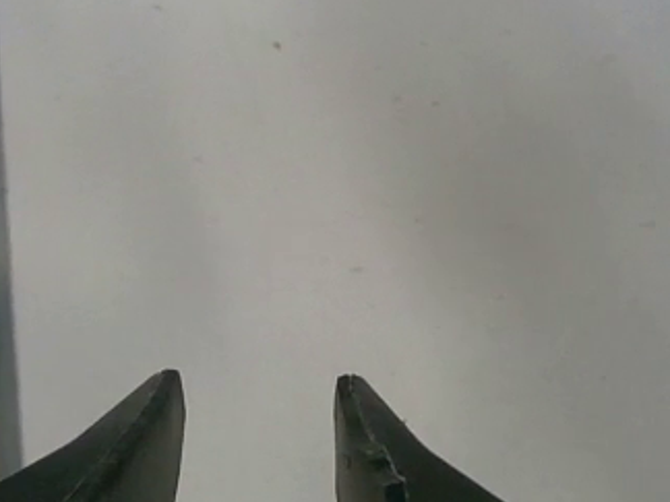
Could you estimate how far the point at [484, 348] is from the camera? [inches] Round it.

16 in

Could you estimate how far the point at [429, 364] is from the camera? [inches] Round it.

16 in

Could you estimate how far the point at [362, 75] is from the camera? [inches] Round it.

21 in

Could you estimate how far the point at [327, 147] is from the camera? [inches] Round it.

20 in

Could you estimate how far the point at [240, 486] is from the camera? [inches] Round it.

15 in

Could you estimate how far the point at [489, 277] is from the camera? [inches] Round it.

17 in

